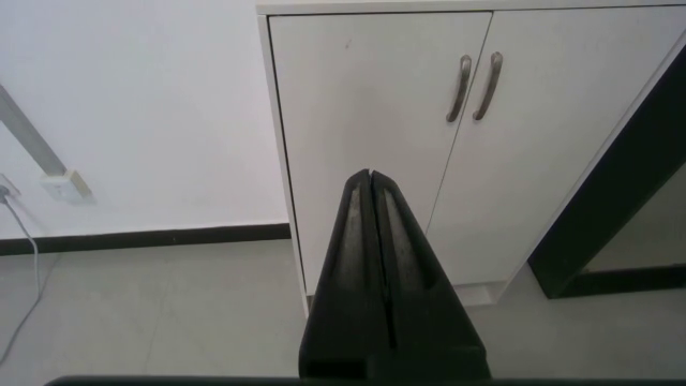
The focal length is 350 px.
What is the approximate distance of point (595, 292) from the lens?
1.01 m

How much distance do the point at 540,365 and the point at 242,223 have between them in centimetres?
89.0

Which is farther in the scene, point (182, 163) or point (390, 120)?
point (182, 163)

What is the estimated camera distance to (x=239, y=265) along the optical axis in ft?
3.42

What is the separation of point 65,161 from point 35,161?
54mm

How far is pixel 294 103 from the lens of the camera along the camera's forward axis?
17.23 inches

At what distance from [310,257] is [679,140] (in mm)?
691

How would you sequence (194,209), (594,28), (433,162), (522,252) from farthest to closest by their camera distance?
(194,209) → (522,252) → (433,162) → (594,28)

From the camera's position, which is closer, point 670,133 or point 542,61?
point 542,61

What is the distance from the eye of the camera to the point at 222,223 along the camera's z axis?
1.04m

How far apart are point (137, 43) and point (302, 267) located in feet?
1.75

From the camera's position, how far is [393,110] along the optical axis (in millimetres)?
468

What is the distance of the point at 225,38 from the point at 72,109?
0.38m

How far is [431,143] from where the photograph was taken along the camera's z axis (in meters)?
0.52

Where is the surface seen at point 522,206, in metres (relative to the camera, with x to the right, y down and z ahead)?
(0.342, 0.017, 0.657)

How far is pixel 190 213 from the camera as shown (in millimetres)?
1000

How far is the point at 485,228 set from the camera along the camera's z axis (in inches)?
27.59

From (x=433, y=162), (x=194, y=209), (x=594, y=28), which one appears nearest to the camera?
(x=594, y=28)

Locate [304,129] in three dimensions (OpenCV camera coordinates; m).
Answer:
(-0.047, -0.091, 0.470)

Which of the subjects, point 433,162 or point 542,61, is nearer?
point 542,61

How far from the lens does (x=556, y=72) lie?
17.85 inches

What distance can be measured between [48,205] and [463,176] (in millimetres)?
1043

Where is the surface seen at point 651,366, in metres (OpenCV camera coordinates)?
(0.806, 0.437, 0.903)
